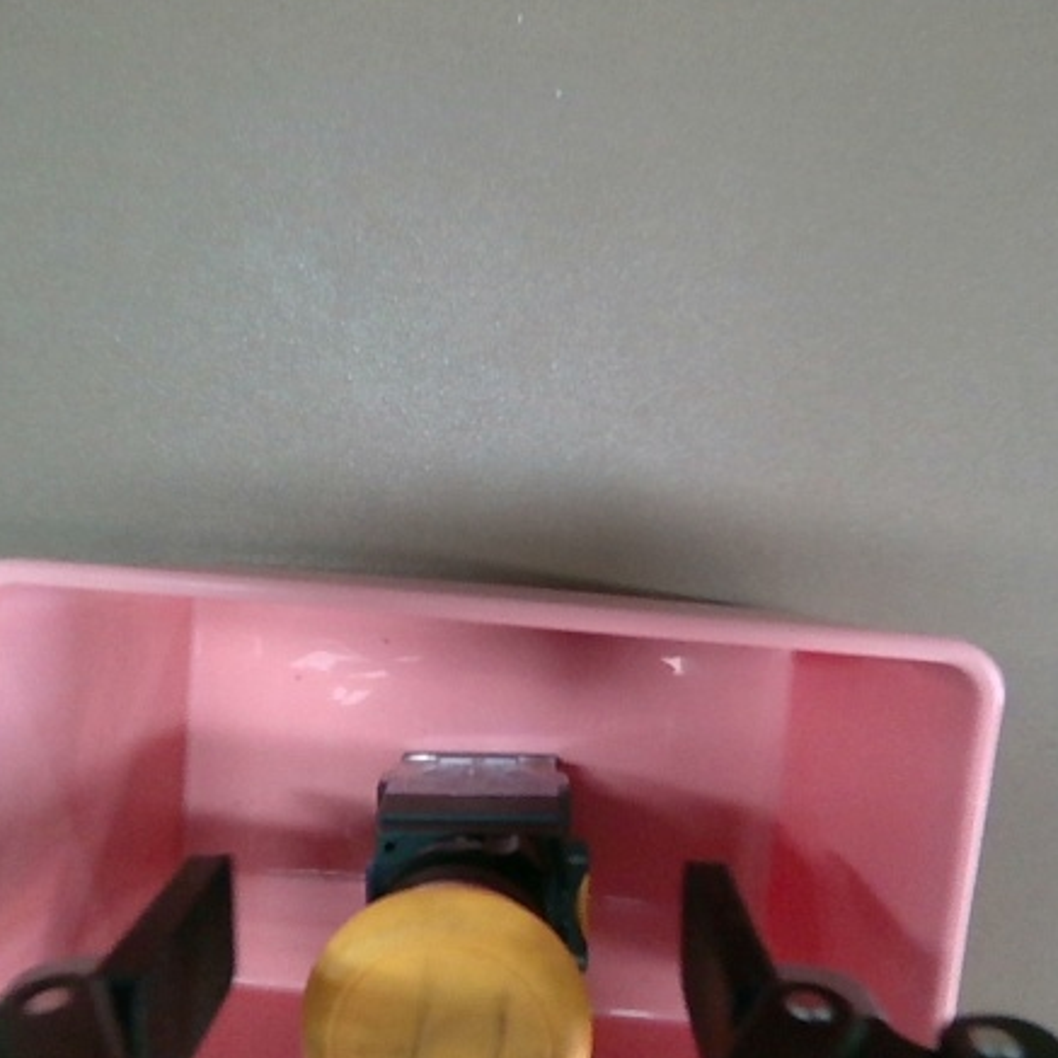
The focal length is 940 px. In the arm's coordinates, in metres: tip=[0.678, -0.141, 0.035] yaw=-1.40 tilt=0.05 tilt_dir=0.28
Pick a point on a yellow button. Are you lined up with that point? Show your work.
Yellow button: pixel (449, 1020)
Where the gripper would land: (464, 899)
Error right in the picture ≈ 0.001 m
Error up in the picture ≈ 0.003 m
Picture right, in the arm's axes = (cos(yaw), sin(yaw)) = (cos(-1.40), sin(-1.40)) = (0.170, -0.985)
Picture up, in the arm's axes = (-sin(yaw), cos(yaw)) = (0.985, 0.170)
Move = error right × picture right + error up × picture up = 0.001 × (0.170, -0.985) + 0.003 × (0.985, 0.170) = (0.003, 0.000) m
Target = tip + move = (0.678, -0.141) + (0.003, 0.000) = (0.681, -0.141) m
Length of the move = √(0.003² + 0.000²) = 0.003 m
Lined up (within 0.02 m)? 0.003 < 0.02, so yes
